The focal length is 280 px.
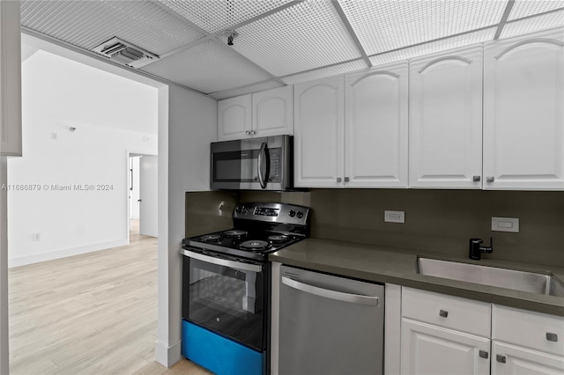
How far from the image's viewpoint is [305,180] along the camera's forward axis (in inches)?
80.9

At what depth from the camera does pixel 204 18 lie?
1.31m

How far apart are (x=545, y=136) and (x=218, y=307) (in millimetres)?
2162

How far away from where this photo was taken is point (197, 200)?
234 centimetres

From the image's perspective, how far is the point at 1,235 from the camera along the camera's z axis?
3.53 ft

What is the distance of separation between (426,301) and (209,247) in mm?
1402

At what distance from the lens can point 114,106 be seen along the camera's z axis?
4.18 metres

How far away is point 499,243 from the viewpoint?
1.70 meters

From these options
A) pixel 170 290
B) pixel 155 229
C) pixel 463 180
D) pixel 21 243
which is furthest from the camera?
pixel 155 229

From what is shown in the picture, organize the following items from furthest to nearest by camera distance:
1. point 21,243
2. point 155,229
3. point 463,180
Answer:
point 155,229
point 21,243
point 463,180

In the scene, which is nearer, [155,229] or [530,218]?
[530,218]

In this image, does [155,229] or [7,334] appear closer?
[7,334]

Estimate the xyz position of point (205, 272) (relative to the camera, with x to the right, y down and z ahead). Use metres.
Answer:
(-0.56, 0.62, 2.02)

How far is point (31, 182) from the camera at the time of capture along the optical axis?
4.47m

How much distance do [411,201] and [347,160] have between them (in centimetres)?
55

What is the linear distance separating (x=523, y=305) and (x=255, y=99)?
2.08 metres

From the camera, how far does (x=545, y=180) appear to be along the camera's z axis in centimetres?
135

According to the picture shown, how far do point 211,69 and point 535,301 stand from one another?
2119mm

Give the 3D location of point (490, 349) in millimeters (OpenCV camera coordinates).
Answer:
(919, 717, 1216)

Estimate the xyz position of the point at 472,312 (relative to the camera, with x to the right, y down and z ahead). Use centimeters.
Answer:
(86, 57, 125)

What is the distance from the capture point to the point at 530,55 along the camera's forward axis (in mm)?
1373

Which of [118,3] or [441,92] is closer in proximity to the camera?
[118,3]

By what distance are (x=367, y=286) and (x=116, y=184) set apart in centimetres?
575
